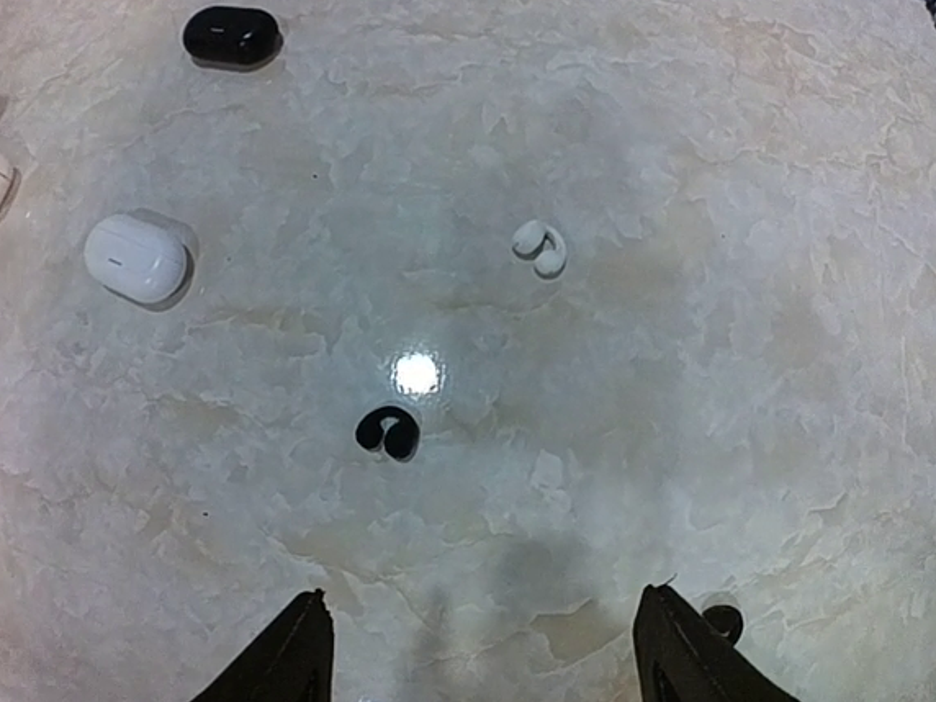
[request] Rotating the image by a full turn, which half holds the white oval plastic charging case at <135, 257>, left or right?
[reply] left
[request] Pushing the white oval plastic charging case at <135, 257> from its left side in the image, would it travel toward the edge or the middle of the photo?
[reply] the middle
